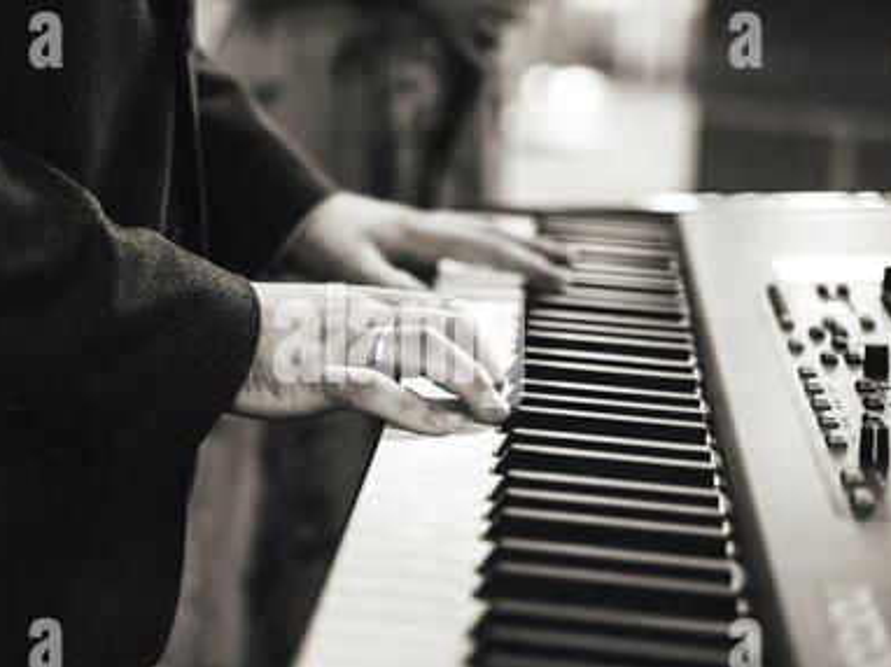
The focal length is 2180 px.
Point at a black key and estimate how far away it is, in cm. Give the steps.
Location: (609, 532)
Edge pixels: (490, 523), (728, 542)
Apparent span = sqrt((728 - 490)**2 + (542 - 523)**2) = 239 px
True span ~ 8.9 cm
Depth = focal length * true span / apparent span = 2180 * 8.9 / 239 = 81.2 cm
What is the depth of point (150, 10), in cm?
94.4
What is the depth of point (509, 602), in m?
0.764
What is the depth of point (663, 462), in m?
0.857
